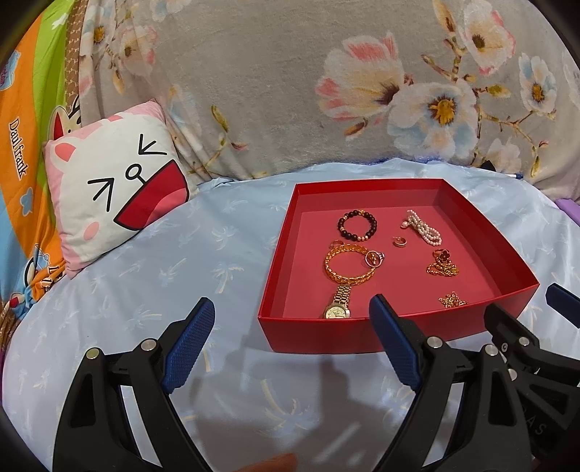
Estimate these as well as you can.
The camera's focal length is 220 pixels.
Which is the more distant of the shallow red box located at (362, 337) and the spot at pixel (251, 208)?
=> The spot at pixel (251, 208)
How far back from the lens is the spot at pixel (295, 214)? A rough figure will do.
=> 30 cm
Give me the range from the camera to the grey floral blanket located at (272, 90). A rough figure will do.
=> 38 cm
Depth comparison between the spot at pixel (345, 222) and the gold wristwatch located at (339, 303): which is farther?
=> The spot at pixel (345, 222)
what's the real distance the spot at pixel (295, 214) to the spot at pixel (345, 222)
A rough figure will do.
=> 7 cm
